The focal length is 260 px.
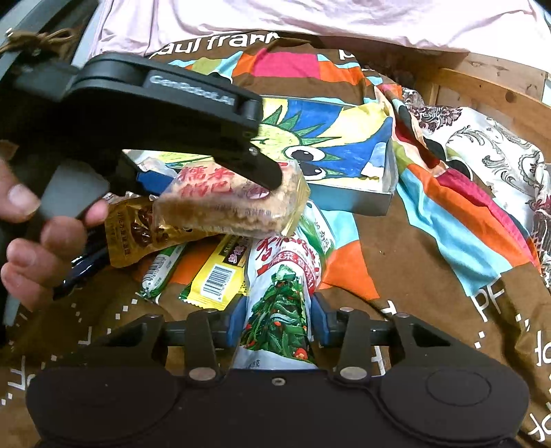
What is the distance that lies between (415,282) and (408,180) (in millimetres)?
156

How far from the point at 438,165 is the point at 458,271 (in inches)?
6.70

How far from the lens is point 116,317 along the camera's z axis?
5.88 inches

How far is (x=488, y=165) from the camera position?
240 mm

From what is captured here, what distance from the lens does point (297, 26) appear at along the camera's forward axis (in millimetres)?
491

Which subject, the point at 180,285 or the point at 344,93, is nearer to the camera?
the point at 180,285

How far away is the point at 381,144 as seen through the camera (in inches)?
12.09

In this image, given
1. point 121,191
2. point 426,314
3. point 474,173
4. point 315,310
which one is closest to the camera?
point 315,310

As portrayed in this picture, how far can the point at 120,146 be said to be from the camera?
0.313ft

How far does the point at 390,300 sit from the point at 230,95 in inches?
5.72

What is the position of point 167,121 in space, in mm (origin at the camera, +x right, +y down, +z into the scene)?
(-42, -44, 84)

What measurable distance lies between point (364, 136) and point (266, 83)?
0.797ft

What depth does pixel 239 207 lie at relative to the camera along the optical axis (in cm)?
15.5

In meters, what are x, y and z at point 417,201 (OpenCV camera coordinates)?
(0.153, -0.040, 0.253)

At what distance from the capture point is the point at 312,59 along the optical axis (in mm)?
472

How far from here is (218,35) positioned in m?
0.515

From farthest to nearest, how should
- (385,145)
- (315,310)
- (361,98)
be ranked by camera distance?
(361,98) → (385,145) → (315,310)

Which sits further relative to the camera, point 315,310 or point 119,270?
point 119,270

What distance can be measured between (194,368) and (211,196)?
0.124 m

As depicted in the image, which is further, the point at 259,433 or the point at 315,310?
the point at 315,310

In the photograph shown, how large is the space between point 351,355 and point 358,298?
9.8 centimetres

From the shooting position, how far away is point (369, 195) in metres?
0.221

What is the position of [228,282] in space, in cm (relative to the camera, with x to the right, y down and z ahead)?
(-3.4, 3.0, 17.3)
